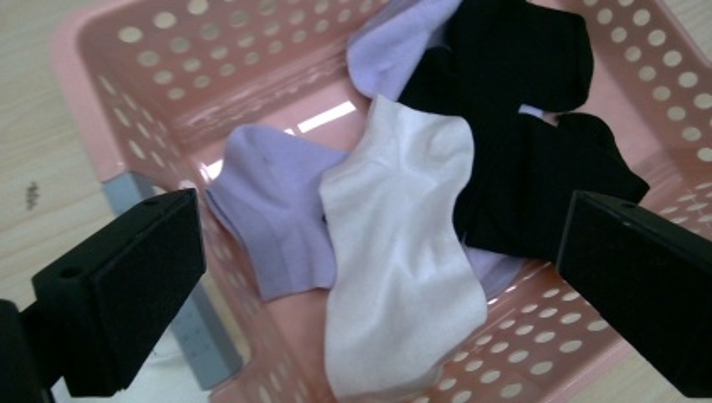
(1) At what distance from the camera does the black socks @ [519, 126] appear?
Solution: Approximately 8.3in.
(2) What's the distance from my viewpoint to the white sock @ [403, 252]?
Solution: Approximately 7.6in.
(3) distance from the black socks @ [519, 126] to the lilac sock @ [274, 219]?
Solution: Approximately 5.9in.
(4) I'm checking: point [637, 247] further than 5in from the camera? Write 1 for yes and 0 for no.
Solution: 0
